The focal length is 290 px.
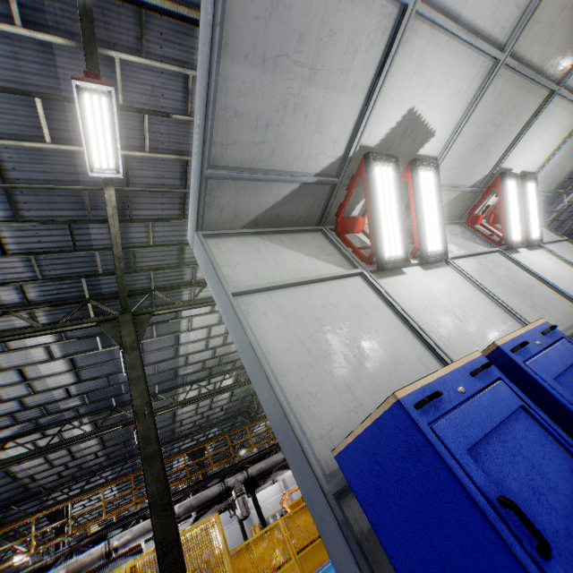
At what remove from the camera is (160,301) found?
35.4ft

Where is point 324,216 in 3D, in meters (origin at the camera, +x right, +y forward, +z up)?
(0.58, 4.39, 1.08)

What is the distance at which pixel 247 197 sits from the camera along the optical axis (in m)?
3.58

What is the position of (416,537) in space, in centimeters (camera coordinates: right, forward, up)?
(62, 136, -119)

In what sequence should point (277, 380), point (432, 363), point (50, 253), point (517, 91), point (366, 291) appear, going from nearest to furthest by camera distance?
point (277, 380) < point (432, 363) < point (366, 291) < point (517, 91) < point (50, 253)

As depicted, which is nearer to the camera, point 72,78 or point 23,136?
point 72,78

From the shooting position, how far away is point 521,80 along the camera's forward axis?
443 centimetres

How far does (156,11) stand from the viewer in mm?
4727

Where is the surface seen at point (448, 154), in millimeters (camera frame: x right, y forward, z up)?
(2754, 4855, 2238)

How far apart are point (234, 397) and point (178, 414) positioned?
3849mm

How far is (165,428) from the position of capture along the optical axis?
60.9 ft

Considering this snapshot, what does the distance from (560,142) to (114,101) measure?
922cm

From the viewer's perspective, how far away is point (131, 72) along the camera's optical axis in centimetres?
598

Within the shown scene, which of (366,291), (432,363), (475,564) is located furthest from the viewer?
(366,291)

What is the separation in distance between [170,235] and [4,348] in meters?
6.39

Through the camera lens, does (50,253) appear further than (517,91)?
Yes

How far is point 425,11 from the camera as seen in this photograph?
2.97 m

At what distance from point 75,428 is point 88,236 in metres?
11.1

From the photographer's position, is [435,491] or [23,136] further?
[23,136]

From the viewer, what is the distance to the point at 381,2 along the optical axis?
2771 mm

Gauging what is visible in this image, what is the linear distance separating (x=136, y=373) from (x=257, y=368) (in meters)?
6.61

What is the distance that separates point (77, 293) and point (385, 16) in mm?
10077

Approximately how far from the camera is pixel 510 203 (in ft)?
19.7
